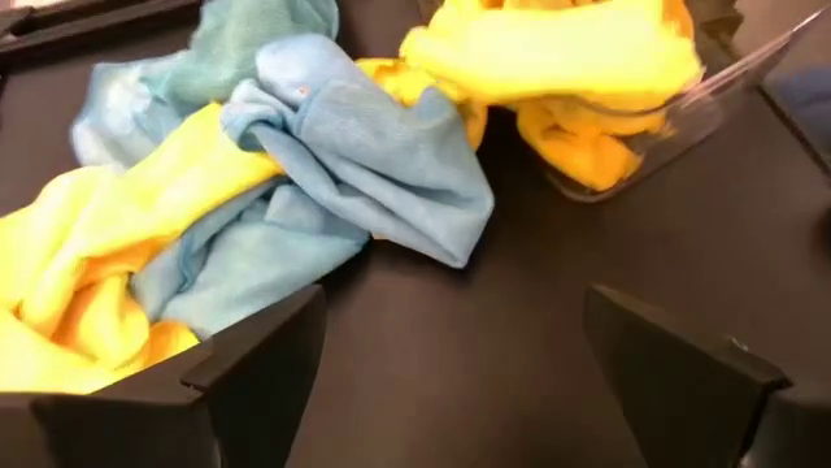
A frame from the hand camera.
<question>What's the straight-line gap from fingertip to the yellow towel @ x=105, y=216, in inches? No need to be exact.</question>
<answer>10</answer>
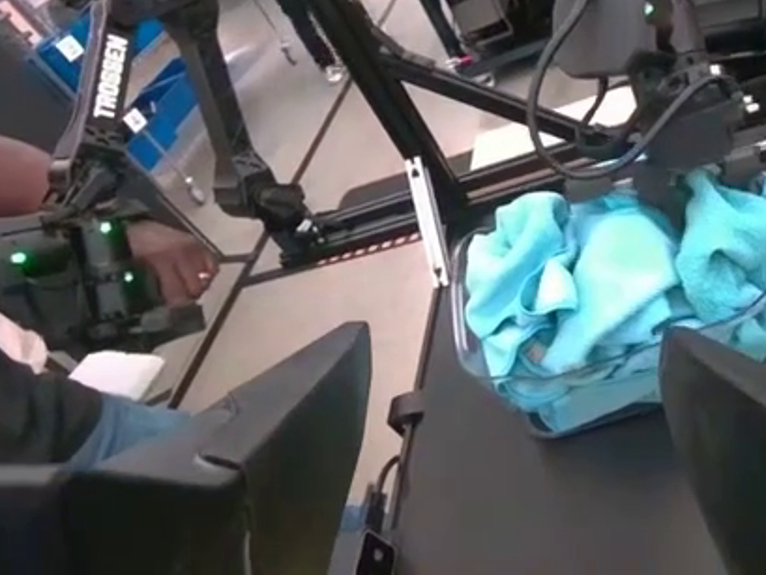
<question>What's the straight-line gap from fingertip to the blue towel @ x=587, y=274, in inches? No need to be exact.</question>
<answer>12</answer>
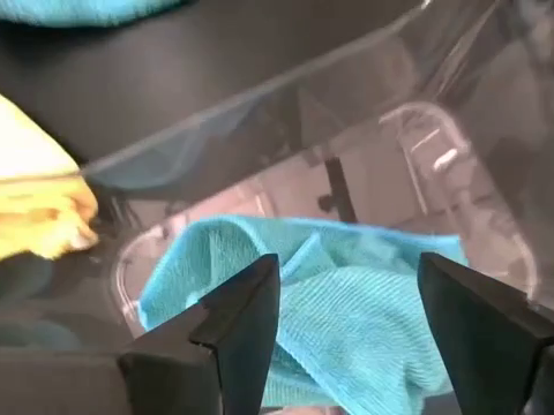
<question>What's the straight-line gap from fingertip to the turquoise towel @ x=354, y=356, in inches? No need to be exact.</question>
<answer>3</answer>
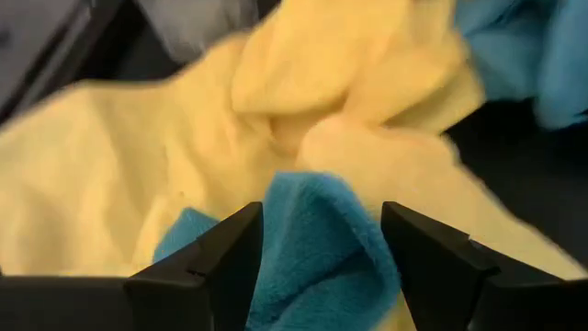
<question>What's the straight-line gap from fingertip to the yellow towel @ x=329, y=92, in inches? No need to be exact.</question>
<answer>3</answer>
